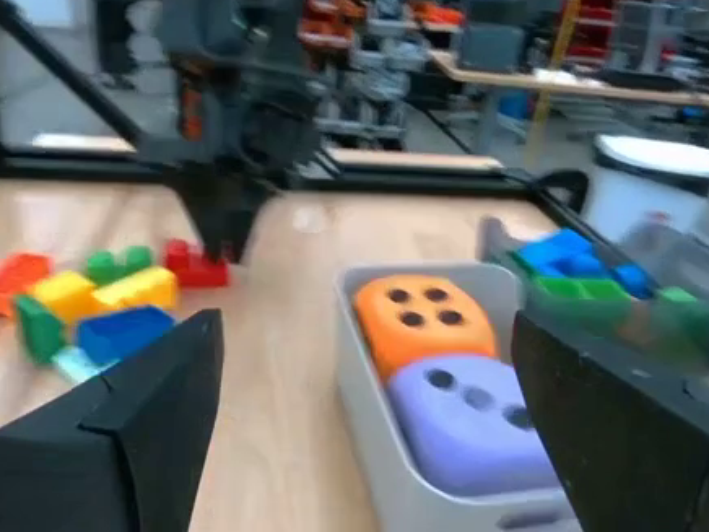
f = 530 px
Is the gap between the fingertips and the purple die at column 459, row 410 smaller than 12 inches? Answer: yes
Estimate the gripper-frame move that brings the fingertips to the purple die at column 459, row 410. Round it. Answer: 2 inches right, 4 inches down, 5 inches forward
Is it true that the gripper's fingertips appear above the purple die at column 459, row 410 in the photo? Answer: yes
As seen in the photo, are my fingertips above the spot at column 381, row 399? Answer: yes
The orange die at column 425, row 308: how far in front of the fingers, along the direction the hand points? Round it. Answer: around 8 inches
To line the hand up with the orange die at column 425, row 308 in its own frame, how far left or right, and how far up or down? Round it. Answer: 2 inches right, 4 inches down
